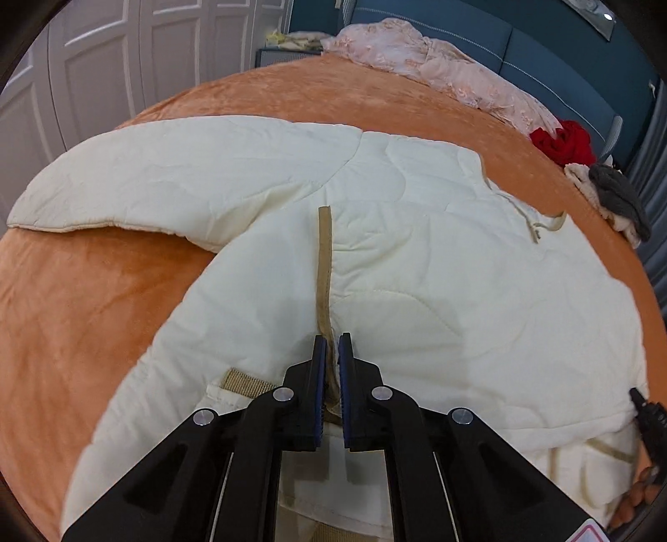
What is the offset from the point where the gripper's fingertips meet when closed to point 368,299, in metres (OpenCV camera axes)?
(0.017, -0.025, -0.007)

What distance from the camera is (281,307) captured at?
0.382 ft

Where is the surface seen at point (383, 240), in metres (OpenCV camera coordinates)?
(0.027, -0.021, 0.138)

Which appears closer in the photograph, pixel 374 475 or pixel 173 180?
pixel 374 475

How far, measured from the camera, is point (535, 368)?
4.34 inches

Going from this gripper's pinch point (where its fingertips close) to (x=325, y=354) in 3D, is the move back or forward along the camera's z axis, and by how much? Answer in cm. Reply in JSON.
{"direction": "back", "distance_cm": 3.3}

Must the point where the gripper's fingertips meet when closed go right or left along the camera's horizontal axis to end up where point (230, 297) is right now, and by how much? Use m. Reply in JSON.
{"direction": "left", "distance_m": 0.048}

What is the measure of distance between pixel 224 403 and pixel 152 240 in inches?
5.22

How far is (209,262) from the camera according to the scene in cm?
15.3

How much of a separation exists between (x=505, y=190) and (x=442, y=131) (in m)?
0.18

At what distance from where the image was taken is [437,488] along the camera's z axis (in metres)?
0.04

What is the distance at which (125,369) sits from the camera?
3.99 inches

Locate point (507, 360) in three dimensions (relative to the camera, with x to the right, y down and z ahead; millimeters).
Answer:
(94, 44, 112)

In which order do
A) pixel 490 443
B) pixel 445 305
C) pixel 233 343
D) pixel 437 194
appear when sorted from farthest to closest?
pixel 437 194 → pixel 445 305 → pixel 233 343 → pixel 490 443

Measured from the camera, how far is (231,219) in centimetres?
13.8

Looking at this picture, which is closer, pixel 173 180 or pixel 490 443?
pixel 490 443

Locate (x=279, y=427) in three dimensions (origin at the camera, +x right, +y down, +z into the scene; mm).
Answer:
(-16, 42, 64)

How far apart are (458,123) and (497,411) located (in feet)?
2.06

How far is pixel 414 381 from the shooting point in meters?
0.11

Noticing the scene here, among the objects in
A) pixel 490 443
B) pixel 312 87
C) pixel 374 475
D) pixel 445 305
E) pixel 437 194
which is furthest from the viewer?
pixel 312 87

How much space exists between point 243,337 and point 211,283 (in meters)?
0.03

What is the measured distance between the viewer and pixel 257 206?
14.5 cm

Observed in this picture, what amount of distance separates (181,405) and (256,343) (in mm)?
44

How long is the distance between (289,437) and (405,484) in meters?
0.03

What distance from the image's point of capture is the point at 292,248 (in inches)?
5.22

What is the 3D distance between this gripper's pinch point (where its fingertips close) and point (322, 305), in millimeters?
26

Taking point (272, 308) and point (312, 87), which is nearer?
point (272, 308)
